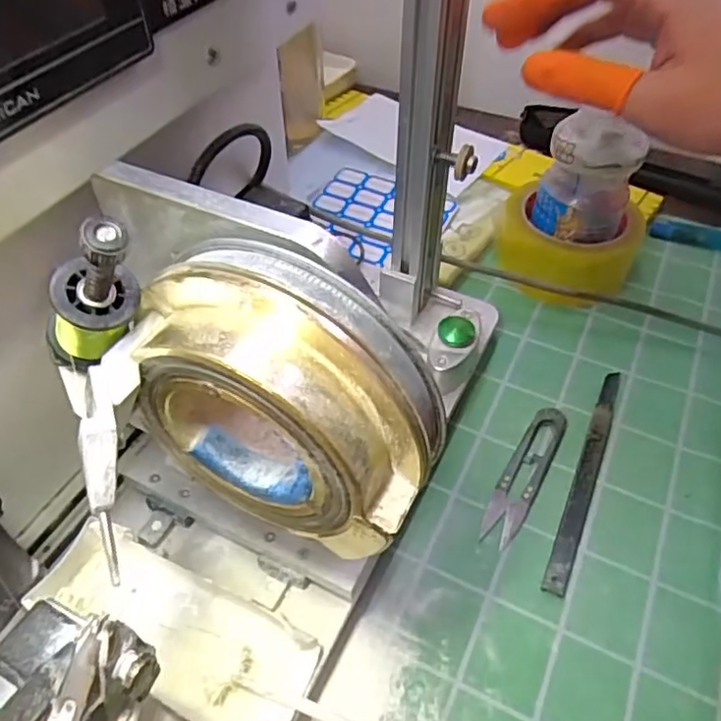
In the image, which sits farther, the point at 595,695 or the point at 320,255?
the point at 595,695

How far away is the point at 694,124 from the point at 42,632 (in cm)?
32.8

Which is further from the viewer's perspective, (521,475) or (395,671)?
(521,475)

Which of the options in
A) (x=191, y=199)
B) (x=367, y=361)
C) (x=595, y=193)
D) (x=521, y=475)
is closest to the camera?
(x=367, y=361)

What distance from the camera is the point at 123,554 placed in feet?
1.037

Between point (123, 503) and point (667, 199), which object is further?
point (667, 199)

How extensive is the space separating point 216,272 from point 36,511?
229 millimetres

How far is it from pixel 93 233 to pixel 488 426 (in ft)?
0.945

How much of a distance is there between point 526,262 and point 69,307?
0.371 meters

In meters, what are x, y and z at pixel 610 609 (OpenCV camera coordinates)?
(0.132, 0.131, 0.327)

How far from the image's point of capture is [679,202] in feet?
1.783

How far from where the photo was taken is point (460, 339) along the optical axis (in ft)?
1.253

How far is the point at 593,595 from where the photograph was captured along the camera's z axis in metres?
0.332

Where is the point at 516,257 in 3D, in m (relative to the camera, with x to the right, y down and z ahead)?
(0.125, -0.082, 0.498)

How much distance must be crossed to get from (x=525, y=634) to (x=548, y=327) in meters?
0.224

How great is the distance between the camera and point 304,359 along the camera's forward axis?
0.621ft

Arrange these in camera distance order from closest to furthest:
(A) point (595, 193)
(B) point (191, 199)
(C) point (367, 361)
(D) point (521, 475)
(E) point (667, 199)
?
(C) point (367, 361), (B) point (191, 199), (D) point (521, 475), (A) point (595, 193), (E) point (667, 199)

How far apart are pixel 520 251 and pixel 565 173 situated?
0.080m

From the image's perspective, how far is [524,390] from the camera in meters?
0.420

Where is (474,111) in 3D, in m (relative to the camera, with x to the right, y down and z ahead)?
(0.122, -0.264, 0.659)

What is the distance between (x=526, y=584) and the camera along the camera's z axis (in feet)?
1.098

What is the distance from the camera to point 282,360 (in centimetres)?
18.7

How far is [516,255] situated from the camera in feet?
1.629
